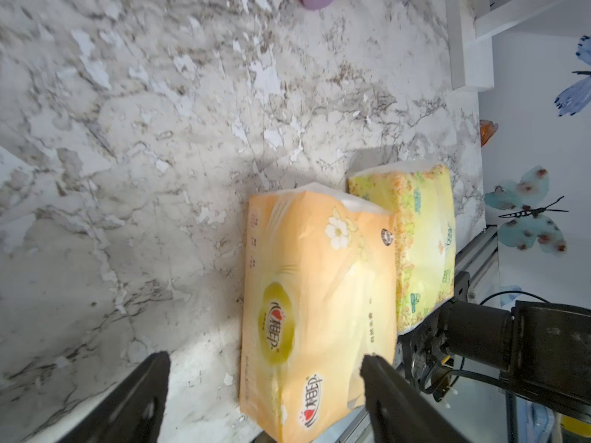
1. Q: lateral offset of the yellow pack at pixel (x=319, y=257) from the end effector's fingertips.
2.7 centimetres to the right or so.
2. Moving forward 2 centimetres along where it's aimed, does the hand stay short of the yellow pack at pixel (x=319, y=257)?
yes
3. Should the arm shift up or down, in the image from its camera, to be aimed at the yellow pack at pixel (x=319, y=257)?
That's a move up.
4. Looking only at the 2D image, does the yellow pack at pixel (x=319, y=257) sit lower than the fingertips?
No.
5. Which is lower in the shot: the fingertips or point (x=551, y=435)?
In the shot, point (x=551, y=435) appears lower than the fingertips.
